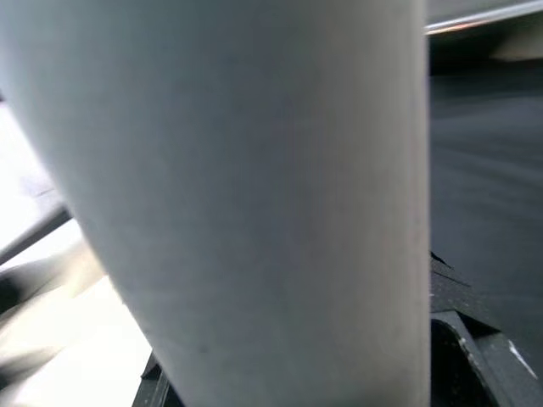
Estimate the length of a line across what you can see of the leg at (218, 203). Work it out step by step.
Actual span ≈ 6.1 cm
Opposite edges: (67, 203), (428, 203)
Span in pixels = 428 − 67 = 361 px
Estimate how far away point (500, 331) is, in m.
0.063
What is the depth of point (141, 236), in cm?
5.3
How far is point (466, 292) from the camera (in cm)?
6.9
